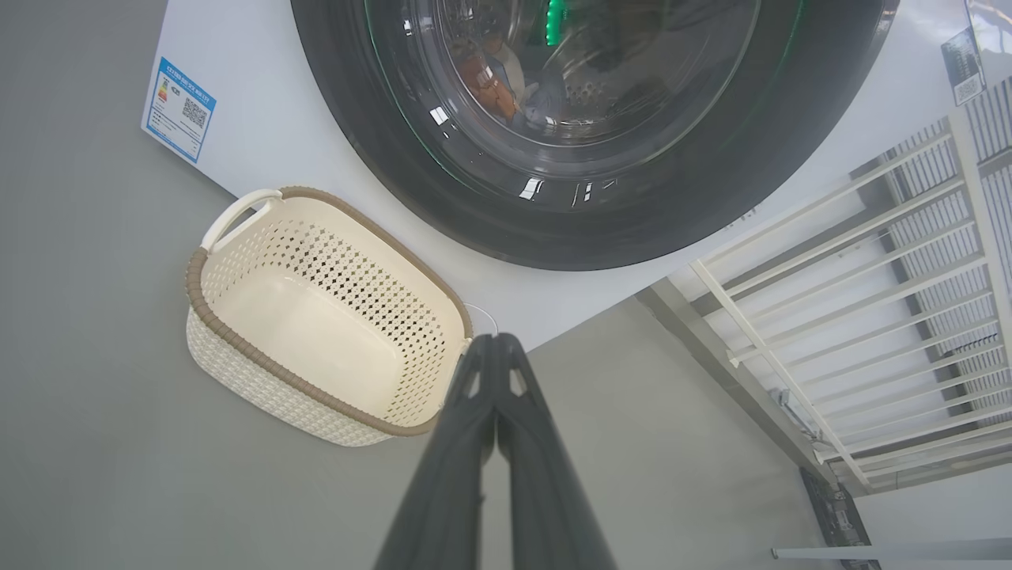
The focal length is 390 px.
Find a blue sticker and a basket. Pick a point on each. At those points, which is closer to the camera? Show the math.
Blue sticker: pixel (180, 113), depth ≈ 42.3 cm
Basket: pixel (328, 323), depth ≈ 52.6 cm
Depths: 42.3 < 52.6
Closer: blue sticker
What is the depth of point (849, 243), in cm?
125.7
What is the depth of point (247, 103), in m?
0.401
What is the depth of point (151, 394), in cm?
35.6
